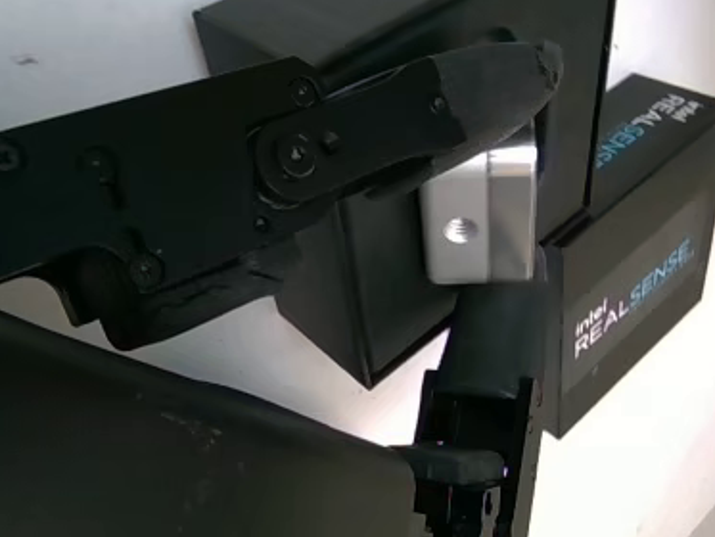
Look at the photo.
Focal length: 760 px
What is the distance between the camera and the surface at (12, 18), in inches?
5.1in or so.
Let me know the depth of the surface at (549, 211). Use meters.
About 0.196m from the camera.
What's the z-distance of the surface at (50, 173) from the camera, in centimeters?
It's about 7.6cm away.
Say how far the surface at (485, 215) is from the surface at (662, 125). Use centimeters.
Around 12.6cm.
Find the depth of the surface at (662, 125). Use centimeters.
Estimated at 24.2cm.
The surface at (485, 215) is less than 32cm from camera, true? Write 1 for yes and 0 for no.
1
